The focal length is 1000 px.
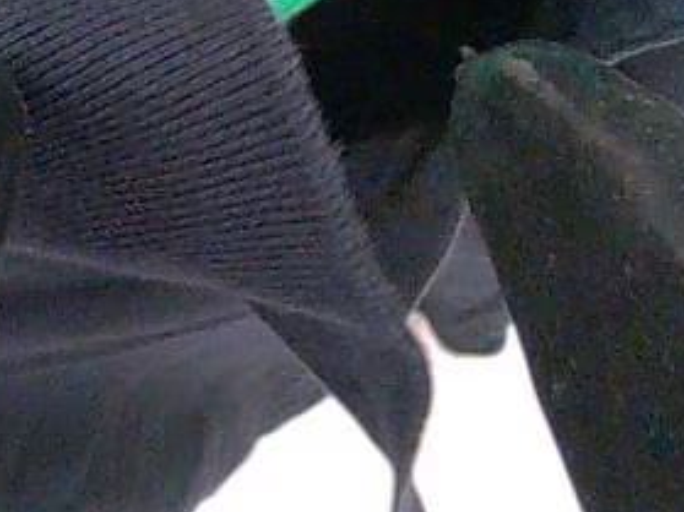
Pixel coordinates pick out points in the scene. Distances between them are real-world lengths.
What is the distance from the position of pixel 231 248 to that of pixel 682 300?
2.10 inches

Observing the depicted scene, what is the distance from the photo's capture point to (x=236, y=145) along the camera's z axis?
103mm

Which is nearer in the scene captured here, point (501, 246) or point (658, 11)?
point (501, 246)

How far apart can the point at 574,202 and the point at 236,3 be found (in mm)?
39

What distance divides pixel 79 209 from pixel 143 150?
1.2 cm

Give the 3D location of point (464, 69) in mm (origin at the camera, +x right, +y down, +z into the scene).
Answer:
(12, -19, 102)

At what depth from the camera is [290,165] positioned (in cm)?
10.4

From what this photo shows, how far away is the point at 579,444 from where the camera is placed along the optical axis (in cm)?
8.6

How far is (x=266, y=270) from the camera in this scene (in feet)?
0.368

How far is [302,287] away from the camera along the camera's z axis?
0.113 m

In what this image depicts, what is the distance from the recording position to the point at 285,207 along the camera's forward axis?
0.348ft

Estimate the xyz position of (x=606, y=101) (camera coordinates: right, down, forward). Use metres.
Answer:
(0.021, -0.013, 0.085)

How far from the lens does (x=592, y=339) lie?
0.083m

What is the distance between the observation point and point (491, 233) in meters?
0.103

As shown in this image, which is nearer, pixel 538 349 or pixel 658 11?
pixel 538 349

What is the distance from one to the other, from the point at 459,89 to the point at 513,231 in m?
0.016

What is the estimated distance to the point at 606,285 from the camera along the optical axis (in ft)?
0.261

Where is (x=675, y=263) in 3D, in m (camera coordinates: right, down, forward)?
(0.022, 0.000, 0.071)

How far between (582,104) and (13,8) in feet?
0.191

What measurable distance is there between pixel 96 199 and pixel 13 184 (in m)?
0.016
